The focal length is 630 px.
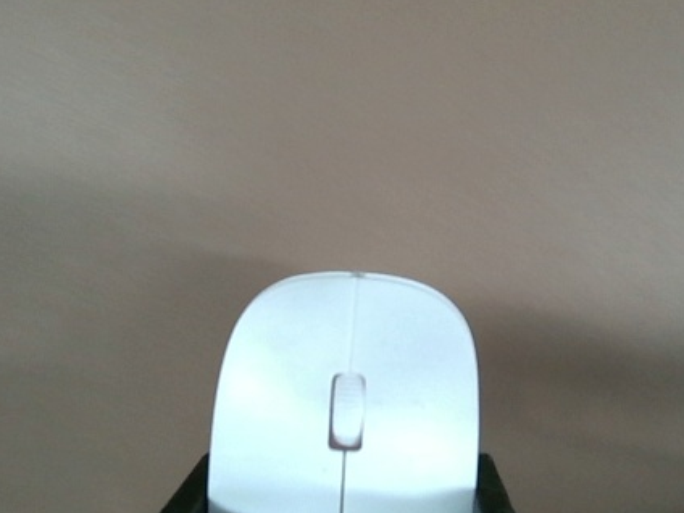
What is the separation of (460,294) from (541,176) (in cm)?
5.0

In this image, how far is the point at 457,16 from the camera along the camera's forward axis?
8.46 inches

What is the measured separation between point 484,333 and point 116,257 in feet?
0.434

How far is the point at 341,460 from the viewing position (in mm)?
124

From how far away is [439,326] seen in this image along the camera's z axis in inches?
4.96

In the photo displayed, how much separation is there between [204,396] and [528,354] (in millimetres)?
116

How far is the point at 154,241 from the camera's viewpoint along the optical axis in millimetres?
224

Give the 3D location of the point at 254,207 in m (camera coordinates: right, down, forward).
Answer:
(-0.030, -0.017, 0.221)

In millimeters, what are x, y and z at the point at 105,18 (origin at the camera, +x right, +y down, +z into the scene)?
(-81, -82, 222)

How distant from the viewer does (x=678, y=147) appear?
0.211 meters

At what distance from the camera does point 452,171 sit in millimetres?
217

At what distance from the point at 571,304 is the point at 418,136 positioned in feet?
0.262

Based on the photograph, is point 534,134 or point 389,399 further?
point 534,134

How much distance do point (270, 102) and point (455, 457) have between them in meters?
0.142

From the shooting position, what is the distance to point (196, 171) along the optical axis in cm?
22.2

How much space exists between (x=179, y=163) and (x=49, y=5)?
7.0 cm

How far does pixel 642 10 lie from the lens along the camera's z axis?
21.1cm

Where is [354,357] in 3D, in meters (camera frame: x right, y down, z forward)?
(0.003, 0.020, 0.125)

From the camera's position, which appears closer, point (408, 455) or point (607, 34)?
point (408, 455)

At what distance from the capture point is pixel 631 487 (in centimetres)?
21.6
